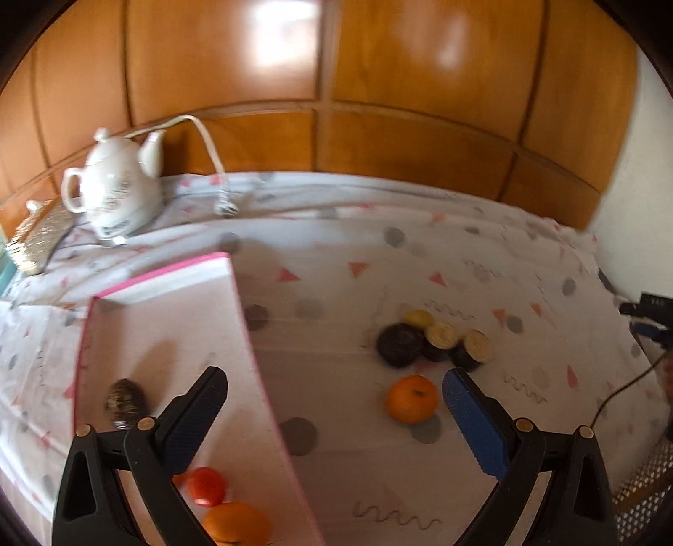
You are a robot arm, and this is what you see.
gripper aperture needed for the dark round fruit at (400, 342)?
Options: 1.1 cm | 3.8 cm | 2.0 cm
-> 3.8 cm
How much distance lies between the pink-rimmed box at (169, 323) and the dark round fruit at (400, 342), point to point?
Options: 5.1 cm | 47.1 cm | 22.5 cm | 10.7 cm
-> 22.5 cm
What's the camera's distance to the orange at (412, 399)?
Options: 28.4 cm | 17.0 cm
-> 17.0 cm
Which is closer to the camera if you compare the white kettle and the pink-rimmed box?
Options: the white kettle | the pink-rimmed box
-> the pink-rimmed box
